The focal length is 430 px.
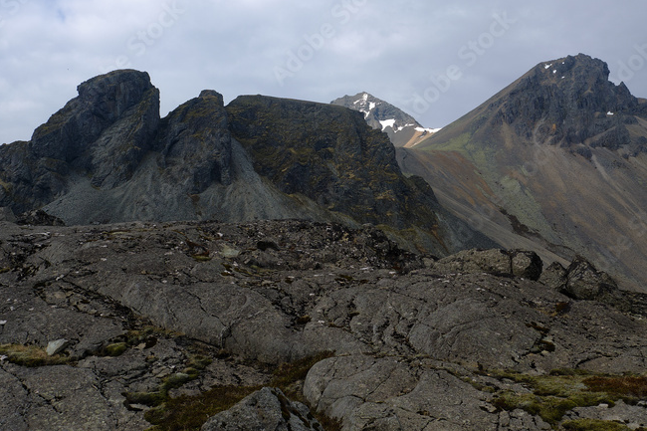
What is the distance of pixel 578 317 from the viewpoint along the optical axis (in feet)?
98.9

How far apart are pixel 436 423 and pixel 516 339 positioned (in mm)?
12250

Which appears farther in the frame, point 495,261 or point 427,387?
point 495,261

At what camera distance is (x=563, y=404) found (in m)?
18.9

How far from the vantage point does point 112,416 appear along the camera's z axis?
2153cm

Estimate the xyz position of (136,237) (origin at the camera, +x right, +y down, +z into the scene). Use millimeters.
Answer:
(-15837, 2102, 40686)

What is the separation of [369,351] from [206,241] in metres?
22.0

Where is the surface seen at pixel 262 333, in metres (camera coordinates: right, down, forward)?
(-3.86, 8.01, 29.58)

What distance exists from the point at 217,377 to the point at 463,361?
14.8 m

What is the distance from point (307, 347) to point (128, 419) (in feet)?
35.7

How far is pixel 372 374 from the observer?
75.0 feet

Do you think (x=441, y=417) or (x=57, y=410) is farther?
(x=57, y=410)

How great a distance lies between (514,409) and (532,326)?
11726 millimetres

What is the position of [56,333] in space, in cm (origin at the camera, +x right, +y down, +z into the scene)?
(-1611, 744, 2933)

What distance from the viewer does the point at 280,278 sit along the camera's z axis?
36.8 meters

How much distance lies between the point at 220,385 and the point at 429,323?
1413 centimetres

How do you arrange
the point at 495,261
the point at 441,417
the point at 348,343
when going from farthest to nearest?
the point at 495,261 > the point at 348,343 > the point at 441,417

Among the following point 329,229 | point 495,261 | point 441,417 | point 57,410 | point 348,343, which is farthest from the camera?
point 329,229

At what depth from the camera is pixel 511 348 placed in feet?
88.3

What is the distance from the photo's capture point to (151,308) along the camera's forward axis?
3182 centimetres

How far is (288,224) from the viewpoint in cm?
4675

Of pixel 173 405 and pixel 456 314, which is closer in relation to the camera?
pixel 173 405

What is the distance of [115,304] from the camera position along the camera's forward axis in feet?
106
